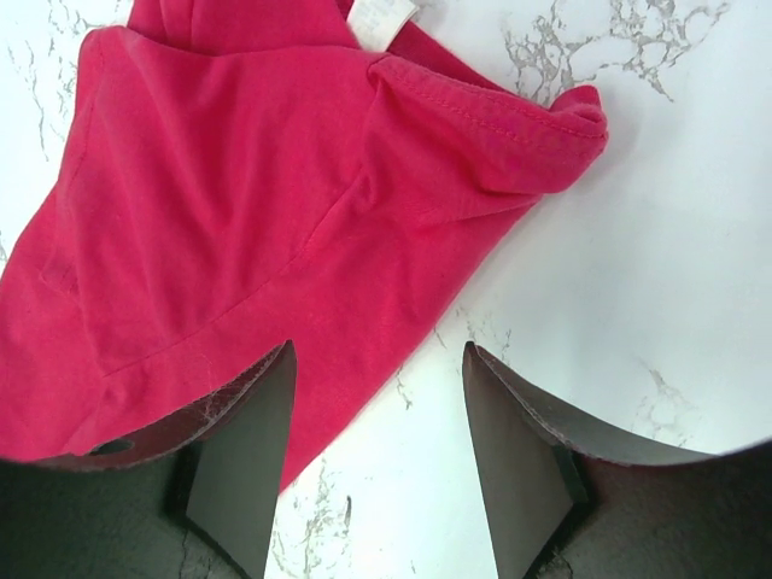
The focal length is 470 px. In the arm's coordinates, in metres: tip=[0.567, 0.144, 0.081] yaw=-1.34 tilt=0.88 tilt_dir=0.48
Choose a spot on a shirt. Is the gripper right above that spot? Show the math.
Shirt: at (265, 206)
Spot straight below the gripper: (416, 336)
Error right in the picture ≈ -0.069 m
Error up in the picture ≈ 0.058 m
Picture right, in the arm's axes = (cos(yaw), sin(yaw)) = (cos(-1.34), sin(-1.34)) = (0.229, -0.973)
Picture up, in the arm's axes = (-sin(yaw), cos(yaw)) = (0.973, 0.229)
Move = error right × picture right + error up × picture up = -0.069 × (0.229, -0.973) + 0.058 × (0.973, 0.229) = (0.041, 0.080) m
New position = tip + move = (0.567, 0.144) + (0.041, 0.080) = (0.608, 0.224) m
Distance to move = √(0.041² + 0.080²) = 0.090 m
Lined up (within 0.02 m)? 0.090 ≥ 0.02, so no
